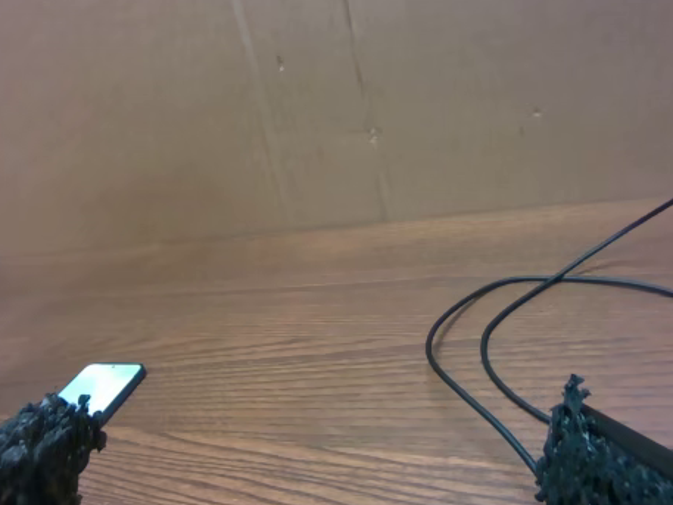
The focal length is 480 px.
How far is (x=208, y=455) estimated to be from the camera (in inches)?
13.63

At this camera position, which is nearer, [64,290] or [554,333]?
[554,333]

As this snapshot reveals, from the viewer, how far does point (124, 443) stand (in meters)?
0.375

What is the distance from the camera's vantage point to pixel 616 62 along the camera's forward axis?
0.501 meters

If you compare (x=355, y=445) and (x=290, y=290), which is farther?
(x=290, y=290)

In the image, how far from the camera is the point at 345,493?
294mm

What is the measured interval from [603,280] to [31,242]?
92.6 cm

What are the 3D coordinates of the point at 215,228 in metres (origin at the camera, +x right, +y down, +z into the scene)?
(-0.189, -0.037, 0.740)

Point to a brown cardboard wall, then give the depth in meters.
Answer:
(295, 105), 0.618 meters

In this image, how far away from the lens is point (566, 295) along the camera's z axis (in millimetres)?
423

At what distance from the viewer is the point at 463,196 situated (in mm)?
610

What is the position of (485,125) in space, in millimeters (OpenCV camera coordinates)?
(174, -149, 565)

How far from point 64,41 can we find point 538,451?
76.7 cm

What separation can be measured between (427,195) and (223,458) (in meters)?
0.411

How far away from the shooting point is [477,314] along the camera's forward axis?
1.398 ft

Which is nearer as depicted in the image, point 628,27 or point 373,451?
point 373,451

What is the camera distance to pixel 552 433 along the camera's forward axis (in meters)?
0.097

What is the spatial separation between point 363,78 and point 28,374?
50.6cm
